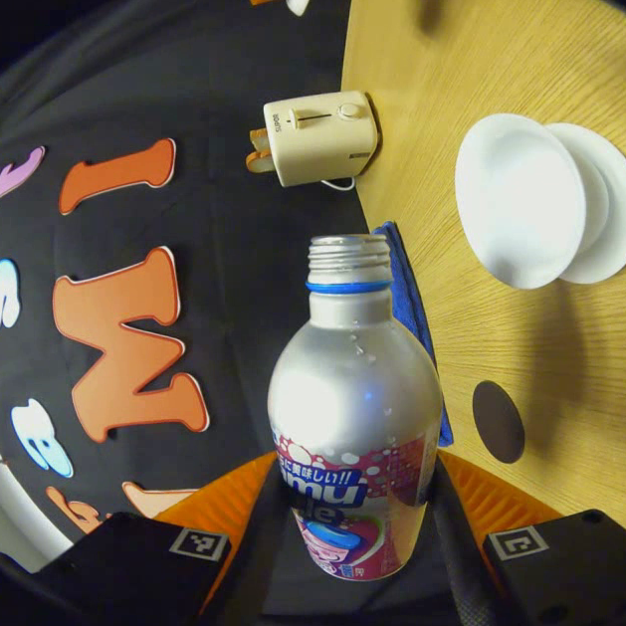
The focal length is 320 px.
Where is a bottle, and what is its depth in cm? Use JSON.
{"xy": [354, 388], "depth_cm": 8.9}
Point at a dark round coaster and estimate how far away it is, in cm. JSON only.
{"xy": [492, 423], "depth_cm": 25.8}
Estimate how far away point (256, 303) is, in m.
0.507
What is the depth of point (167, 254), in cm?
46.6
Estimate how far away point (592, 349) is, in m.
0.129
